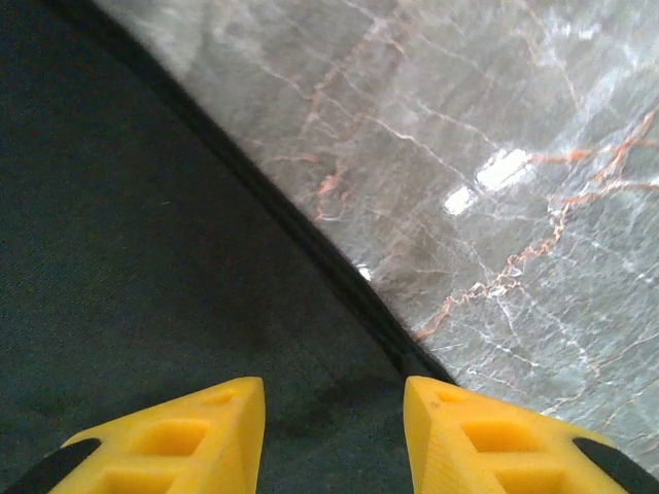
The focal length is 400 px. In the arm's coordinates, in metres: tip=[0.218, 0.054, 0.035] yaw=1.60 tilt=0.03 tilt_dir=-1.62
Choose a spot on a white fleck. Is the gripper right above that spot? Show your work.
White fleck: at (463, 198)
Spot straight below the gripper: (337, 341)
Offset right in the picture ≈ 0.031 m
Offset up in the picture ≈ 0.040 m
Picture right, in the arm's axes = (cos(yaw), sin(yaw)) = (cos(1.60), sin(1.60)) = (-0.029, 1.000)
Picture up, in the arm's axes = (-sin(yaw), cos(yaw)) = (-1.000, -0.029)
Move = offset right * picture right + offset up * picture up = 0.031 * (-0.029, 1.000) + 0.040 * (-1.000, -0.029) = (-0.041, 0.030) m
Target = tip + move = (0.218, 0.054) + (-0.041, 0.030) = (0.177, 0.084) m
Length of the move = sqrt((-0.041)^2 + 0.030^2) = 0.051 m
Lined up (within 0.02 m)? 0.051 >= 0.02, so no
